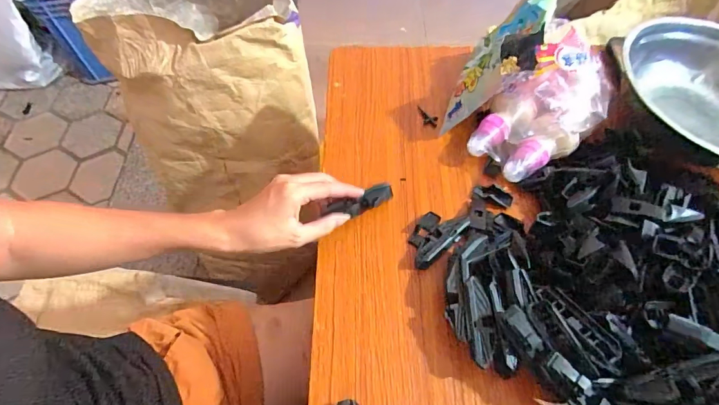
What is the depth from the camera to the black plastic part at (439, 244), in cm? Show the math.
Edges: (414, 263), (468, 214)
Actual span parallel to the image plane ≈ 7.2 cm
Span in pixels = √((468 - 414)² + (263 - 214)²) = 73 px
Focal length ≈ 400 px
Distance from the camera = focal length · actual span / span in pixels = 400 · 7.2 / 73 = 39.5 cm
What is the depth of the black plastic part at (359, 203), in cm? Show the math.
Edges: (321, 215), (392, 190)
Actual span parallel to the image plane ≈ 7.7 cm
Span in pixels = √((392 - 321)² + (215 - 190)²) = 75 px
Distance from the camera = focal length · actual span / span in pixels = 400 · 7.7 / 75 = 41.1 cm
